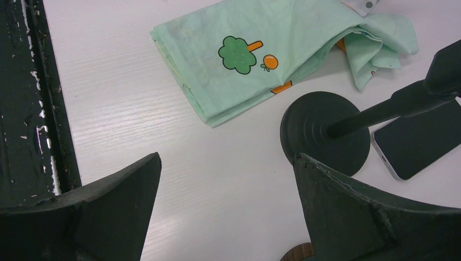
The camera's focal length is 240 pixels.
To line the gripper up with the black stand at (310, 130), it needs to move 9.6 centimeters to the right.
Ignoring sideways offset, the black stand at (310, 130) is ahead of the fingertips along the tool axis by 9.3 centimeters.
